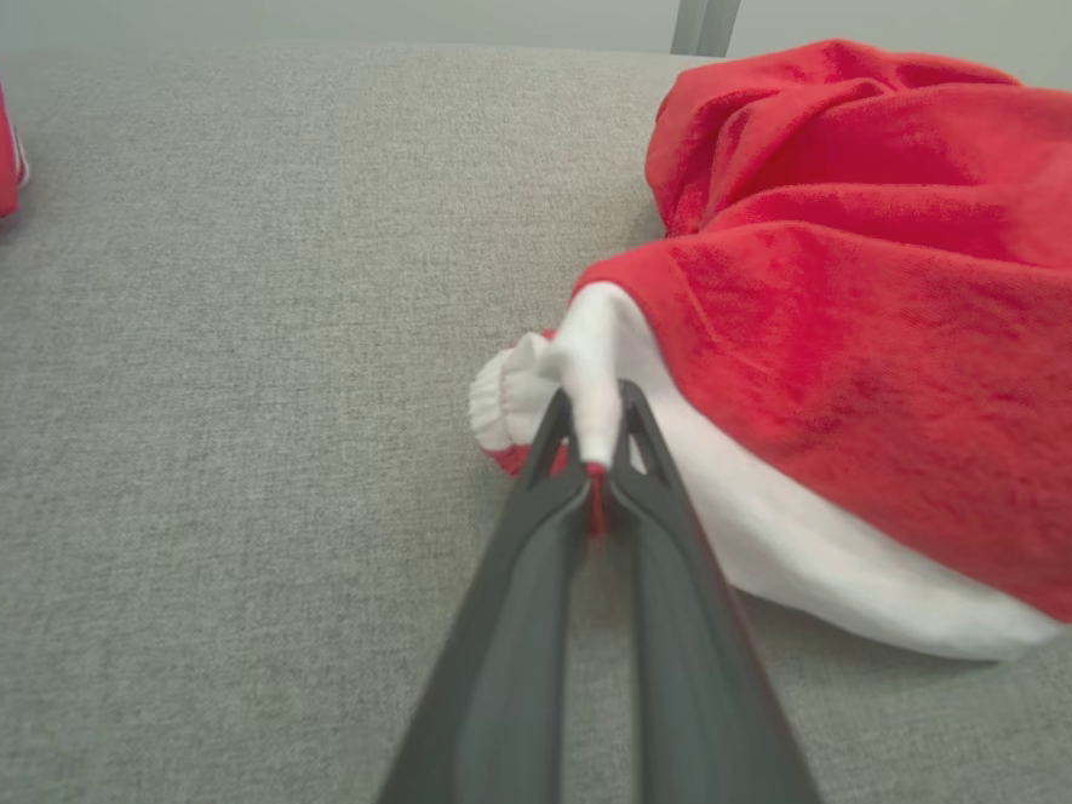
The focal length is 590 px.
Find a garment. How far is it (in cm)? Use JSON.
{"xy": [973, 327], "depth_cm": 10.7}
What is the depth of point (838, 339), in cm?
11.3
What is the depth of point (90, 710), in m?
0.12
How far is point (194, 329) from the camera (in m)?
0.18
